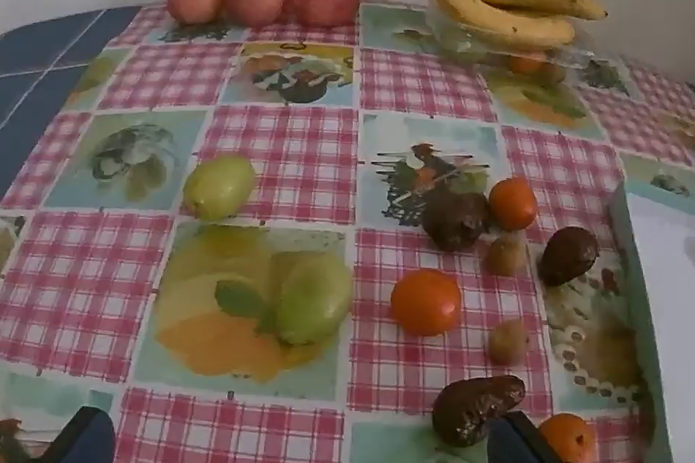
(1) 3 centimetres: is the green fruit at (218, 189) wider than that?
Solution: Yes.
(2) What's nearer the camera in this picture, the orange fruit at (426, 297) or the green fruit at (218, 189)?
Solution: orange fruit
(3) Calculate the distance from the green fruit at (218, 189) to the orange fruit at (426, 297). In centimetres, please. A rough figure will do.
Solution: 14
